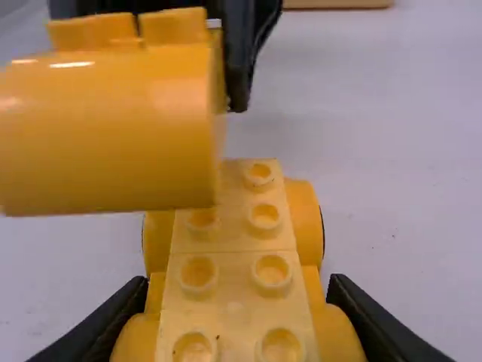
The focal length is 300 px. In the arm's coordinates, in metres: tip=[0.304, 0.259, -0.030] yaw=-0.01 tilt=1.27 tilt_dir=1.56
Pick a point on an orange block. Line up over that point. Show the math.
Orange block: at (109, 133)
Where the gripper would land: (244, 292)
Offset right in the image ~ -0.018 m
Offset up in the image ~ -0.011 m, ignoring height (the point only appears above the landing spot because of the viewpoint)
Image right, in the arm's axes = (cos(yaw), sin(yaw)) = (cos(-0.01), sin(-0.01)) = (1.000, -0.010)
Image up, in the arm's axes = (-sin(yaw), cos(yaw)) = (0.010, 1.000)
Move = offset right * image right + offset up * image up = -0.018 * (1.000, -0.010) + (-0.011) * (0.010, 1.000) = (-0.018, -0.011) m
Goal = tip + move = (0.304, 0.259) + (-0.018, -0.011) = (0.286, 0.248) m
Distance to move = sqrt((-0.018)**2 + (-0.011)**2) = 0.021 m
Lined up to begin with (within 0.02 m)? 0.021 >= 0.02, so no
